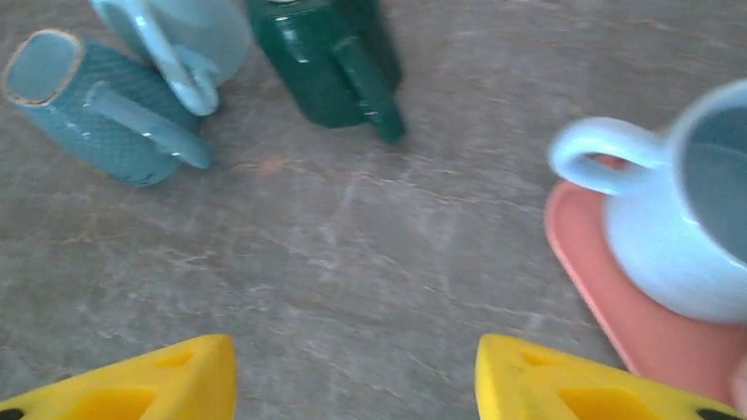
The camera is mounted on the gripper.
In the plane at right angles to the fingers, the tool must move to align with the dark green mug at (318,24) by 19 millimeters to the left and 33 millimeters up.
Checking the light blue mug at (676,203) against the pink tray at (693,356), the one nearer my gripper is the light blue mug.
Ignoring sideways offset, the dark green mug at (318,24) is ahead of the fingertips along the approach axis by 187 millimeters.
